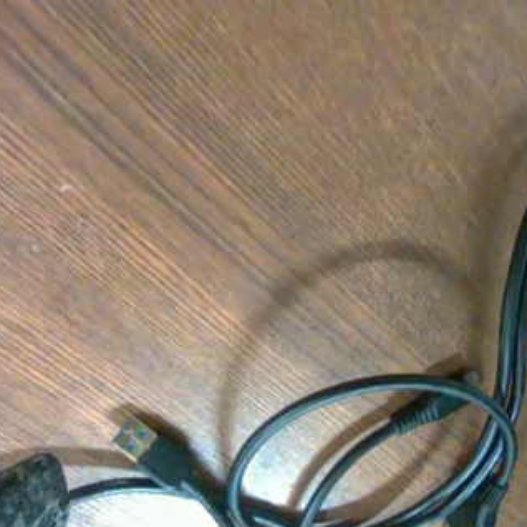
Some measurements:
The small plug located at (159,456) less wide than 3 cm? Yes.
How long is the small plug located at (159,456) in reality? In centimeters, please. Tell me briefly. Around 3.2 cm long.
